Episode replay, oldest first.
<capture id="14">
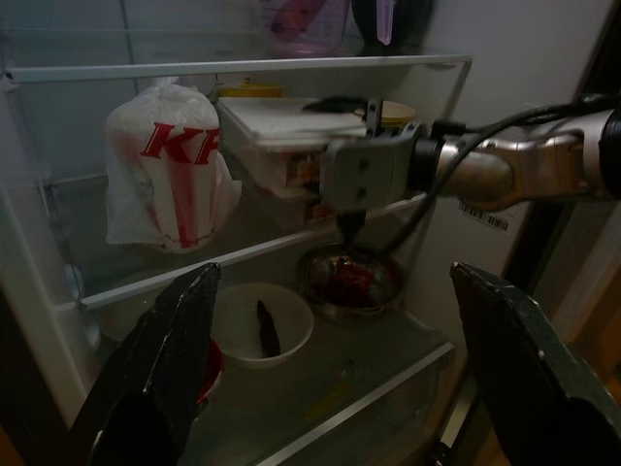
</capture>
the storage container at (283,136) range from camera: 15.5in
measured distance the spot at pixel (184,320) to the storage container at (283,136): 13.0in
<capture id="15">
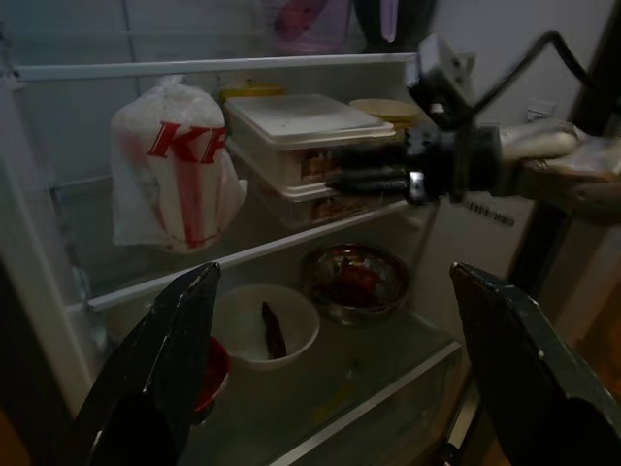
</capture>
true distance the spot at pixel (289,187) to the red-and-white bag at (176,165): 4.7in
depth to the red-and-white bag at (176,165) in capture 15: 13.7in
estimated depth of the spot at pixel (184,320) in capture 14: 3.2in
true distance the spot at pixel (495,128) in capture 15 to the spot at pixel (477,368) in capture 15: 9.2in
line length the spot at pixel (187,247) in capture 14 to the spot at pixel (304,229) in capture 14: 5.1in
